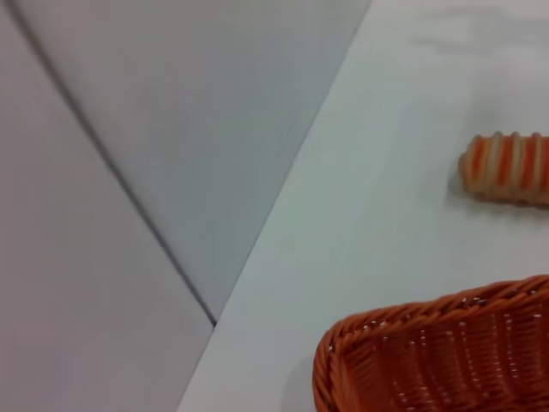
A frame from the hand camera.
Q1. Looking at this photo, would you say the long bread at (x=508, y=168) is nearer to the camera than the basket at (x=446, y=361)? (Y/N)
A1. N

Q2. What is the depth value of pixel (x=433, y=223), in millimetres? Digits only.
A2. 442

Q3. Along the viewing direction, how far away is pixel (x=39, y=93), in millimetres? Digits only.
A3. 228

